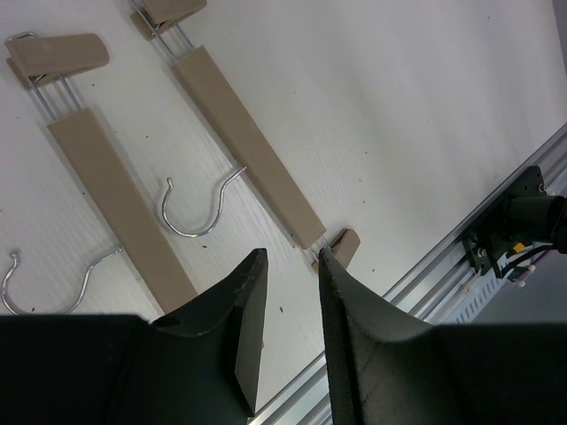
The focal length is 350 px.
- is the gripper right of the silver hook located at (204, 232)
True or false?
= True.
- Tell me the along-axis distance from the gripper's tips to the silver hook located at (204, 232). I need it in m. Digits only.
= 0.087
